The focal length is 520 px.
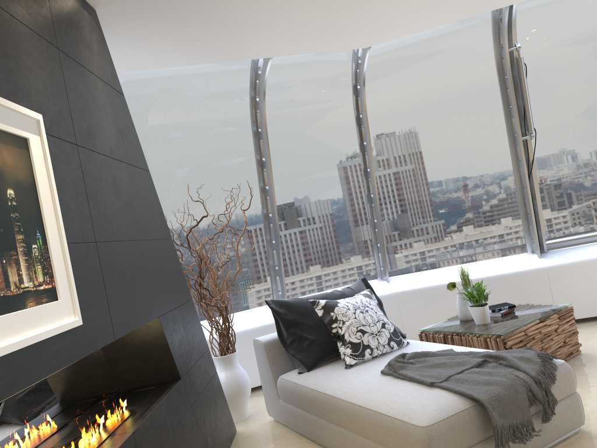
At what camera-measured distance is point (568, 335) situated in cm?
425

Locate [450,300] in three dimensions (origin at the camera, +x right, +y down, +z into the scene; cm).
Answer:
(163, 81, 553)

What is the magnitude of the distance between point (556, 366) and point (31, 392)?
8.91 ft

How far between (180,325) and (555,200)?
4.32 meters

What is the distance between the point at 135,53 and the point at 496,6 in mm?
2779

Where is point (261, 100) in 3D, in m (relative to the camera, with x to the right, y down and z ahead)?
(-0.36, -1.20, 5.01)

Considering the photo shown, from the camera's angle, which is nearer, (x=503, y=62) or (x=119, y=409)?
(x=119, y=409)

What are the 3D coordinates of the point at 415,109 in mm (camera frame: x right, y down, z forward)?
(1264, -1227, 5564)

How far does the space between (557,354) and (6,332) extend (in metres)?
4.00

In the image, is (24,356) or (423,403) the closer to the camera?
(24,356)

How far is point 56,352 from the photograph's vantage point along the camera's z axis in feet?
5.77

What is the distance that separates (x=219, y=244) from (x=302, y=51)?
7.33 feet

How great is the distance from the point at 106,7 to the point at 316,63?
267 cm

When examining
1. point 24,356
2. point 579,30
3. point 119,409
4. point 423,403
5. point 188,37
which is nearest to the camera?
point 24,356

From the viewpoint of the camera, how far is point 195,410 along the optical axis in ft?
10.4

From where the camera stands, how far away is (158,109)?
4922 millimetres

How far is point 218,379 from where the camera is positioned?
3.92m

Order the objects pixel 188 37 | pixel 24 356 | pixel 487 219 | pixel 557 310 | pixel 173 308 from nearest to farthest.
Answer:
pixel 24 356
pixel 173 308
pixel 188 37
pixel 557 310
pixel 487 219

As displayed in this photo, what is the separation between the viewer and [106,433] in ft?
7.45

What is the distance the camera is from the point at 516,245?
5808 mm

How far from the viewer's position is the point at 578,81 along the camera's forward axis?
17.0 feet

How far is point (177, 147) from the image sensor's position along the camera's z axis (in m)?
5.11

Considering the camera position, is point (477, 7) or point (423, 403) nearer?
point (423, 403)
